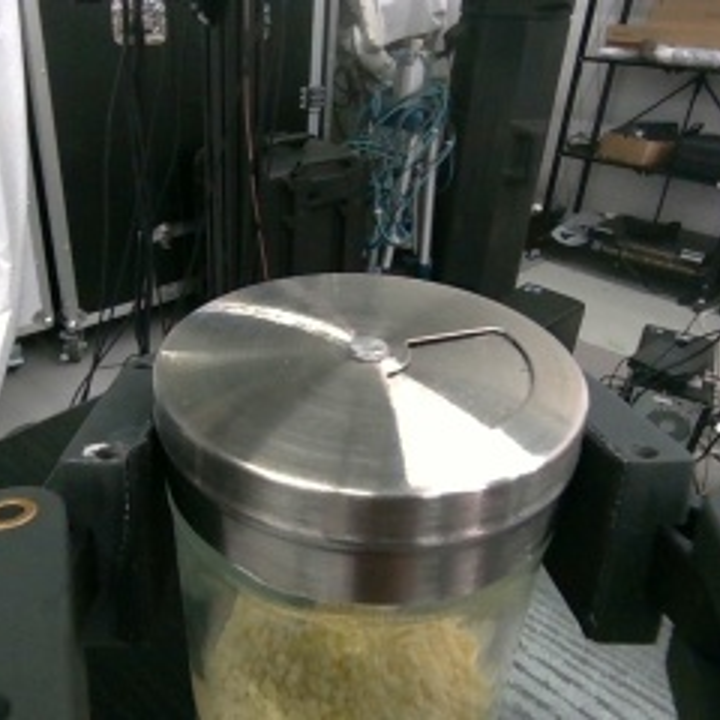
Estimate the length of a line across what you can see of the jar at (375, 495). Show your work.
True size ~ 4.3 cm
Opposite edges: (171, 499), (558, 492)
Size in pixels = sqrt((558 - 171)**2 + (499 - 492)**2) = 387 px
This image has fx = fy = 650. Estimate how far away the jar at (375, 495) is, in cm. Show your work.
Depth = focal length * true size / size in pixels = 650 * 4.3 / 387 = 7.2 cm
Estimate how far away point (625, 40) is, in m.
2.455
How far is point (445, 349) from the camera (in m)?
0.082
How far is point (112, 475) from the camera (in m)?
0.070
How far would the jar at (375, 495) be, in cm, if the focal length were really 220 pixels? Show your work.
Depth = focal length * true size / size in pixels = 220 * 4.3 / 387 = 2.4 cm
